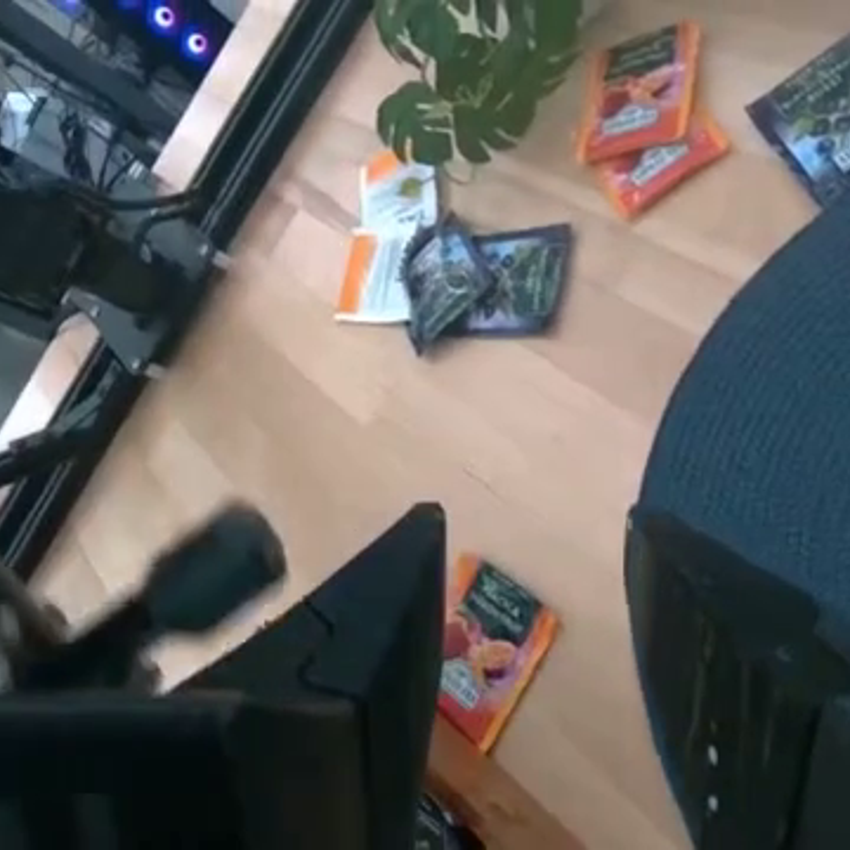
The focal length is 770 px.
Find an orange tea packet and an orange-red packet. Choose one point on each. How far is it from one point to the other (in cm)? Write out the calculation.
Orange tea packet: pixel (648, 173), depth ≈ 40.5 cm
Orange-red packet: pixel (638, 109), depth ≈ 41.4 cm
Offset in the image plane ≈ 3.8 cm
Depth offset = 41.4 − 40.5 = 0.9 cm
Straight-line distance = √(offset in the image plane² + depth offset²) = √(3.8² + 0.9²) = 3.9 cm
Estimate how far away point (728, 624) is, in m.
0.073
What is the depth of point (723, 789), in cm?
7.6
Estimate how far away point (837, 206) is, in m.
0.344
